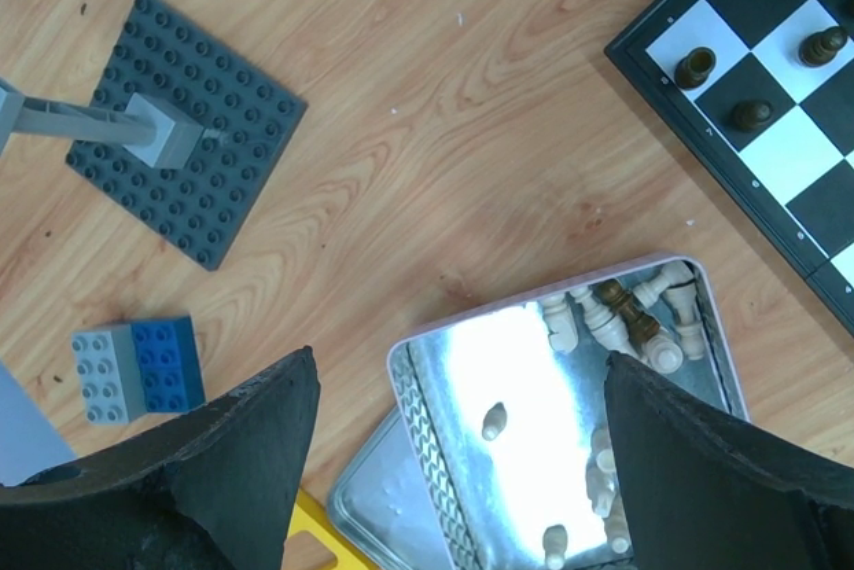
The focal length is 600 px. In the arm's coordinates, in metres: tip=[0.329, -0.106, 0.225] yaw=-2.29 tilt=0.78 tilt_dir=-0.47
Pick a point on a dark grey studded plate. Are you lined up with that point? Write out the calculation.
Dark grey studded plate: at (170, 62)
Where the gripper would land if lowered vertically: (545, 275)
Error right in the image ≈ -0.235 m
Error up in the image ≈ 0.127 m
Image right, in the arm's axes = (cos(yaw), sin(yaw)) = (cos(-2.29), sin(-2.29)) = (-0.659, -0.752)
Image up, in the arm's axes = (-sin(yaw), cos(yaw)) = (0.752, -0.659)
Move = error right × image right + error up × image up = -0.235 × (-0.659, -0.752) + 0.127 × (0.752, -0.659) = (0.250, 0.093) m
Goal = tip + move = (0.329, -0.106) + (0.250, 0.093) = (0.579, -0.013) m
Distance to move = √(0.250² + 0.093²) = 0.267 m
Lined up (within 0.02 m)? 0.267 ≥ 0.02, so no
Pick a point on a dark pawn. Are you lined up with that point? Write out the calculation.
Dark pawn: at (825, 41)
Where the gripper would land if lowered vertically: (545, 275)
Error right in the image ≈ 0.130 m
Error up in the image ≈ 0.118 m
Image right, in the arm's axes = (cos(yaw), sin(yaw)) = (cos(-2.29), sin(-2.29)) = (-0.659, -0.752)
Image up, in the arm's axes = (-sin(yaw), cos(yaw)) = (0.752, -0.659)
Move = error right × image right + error up × image up = 0.130 × (-0.659, -0.752) + 0.118 × (0.752, -0.659) = (0.003, -0.176) m
Goal = tip + move = (0.329, -0.106) + (0.003, -0.176) = (0.332, -0.282) m
Distance to move = √(0.003² + (-0.176)²) = 0.176 m
Lined up (within 0.02 m)? 0.176 ≥ 0.02, so no
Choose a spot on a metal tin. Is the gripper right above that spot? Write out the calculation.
Metal tin: at (478, 363)
Where the gripper would land if lowered vertically: (545, 275)
Error right in the image ≈ -0.038 m
Error up in the image ≈ -0.055 m
Image right, in the arm's axes = (cos(yaw), sin(yaw)) = (cos(-2.29), sin(-2.29)) = (-0.659, -0.752)
Image up, in the arm's axes = (-sin(yaw), cos(yaw)) = (0.752, -0.659)
Move = error right × image right + error up × image up = -0.038 × (-0.659, -0.752) + (-0.055) × (0.752, -0.659) = (-0.016, 0.065) m
Goal = tip + move = (0.329, -0.106) + (-0.016, 0.065) = (0.313, -0.041) m
Distance to move = √((-0.016)² + 0.065²) = 0.067 m
Lined up (within 0.02 m)? 0.067 ≥ 0.02, so no
